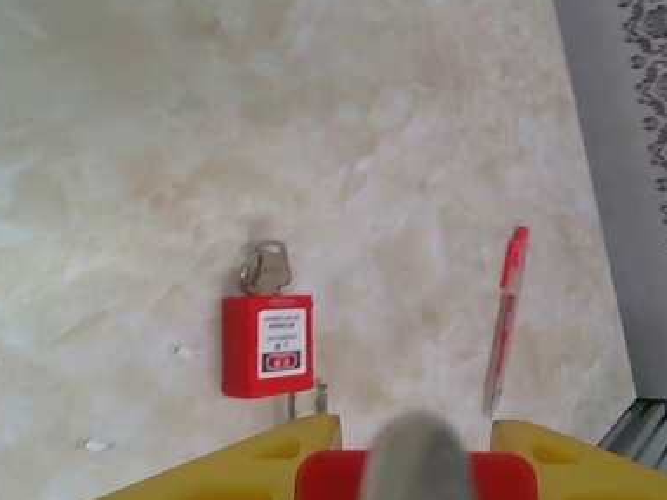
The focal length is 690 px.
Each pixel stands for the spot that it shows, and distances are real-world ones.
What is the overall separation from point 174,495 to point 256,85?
0.297m

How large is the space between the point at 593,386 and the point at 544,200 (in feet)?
0.552

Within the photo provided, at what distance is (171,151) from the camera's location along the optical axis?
31.3 centimetres

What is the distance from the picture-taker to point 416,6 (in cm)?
44.7

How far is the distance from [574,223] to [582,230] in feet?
0.061

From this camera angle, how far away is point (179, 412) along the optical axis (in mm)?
306

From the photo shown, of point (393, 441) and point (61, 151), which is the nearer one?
point (393, 441)

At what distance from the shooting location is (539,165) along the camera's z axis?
1.783ft

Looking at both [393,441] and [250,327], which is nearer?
[393,441]

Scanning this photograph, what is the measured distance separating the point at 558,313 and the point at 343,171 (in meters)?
0.255

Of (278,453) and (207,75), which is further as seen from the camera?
(207,75)

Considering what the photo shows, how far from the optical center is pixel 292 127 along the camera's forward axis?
36.4 cm

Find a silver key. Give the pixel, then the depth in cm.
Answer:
(264,266), 33.4 cm

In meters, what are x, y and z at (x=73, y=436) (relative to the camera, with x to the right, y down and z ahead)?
(-0.098, 0.070, 0.276)

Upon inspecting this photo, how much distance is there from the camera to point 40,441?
267 millimetres

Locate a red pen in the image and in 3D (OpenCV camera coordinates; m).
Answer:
(504,316), at (0.124, 0.048, 0.486)

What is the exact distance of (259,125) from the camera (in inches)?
13.73

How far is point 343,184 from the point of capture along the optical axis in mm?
386

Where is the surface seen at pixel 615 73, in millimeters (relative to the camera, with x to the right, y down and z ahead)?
(272, -170, 625)
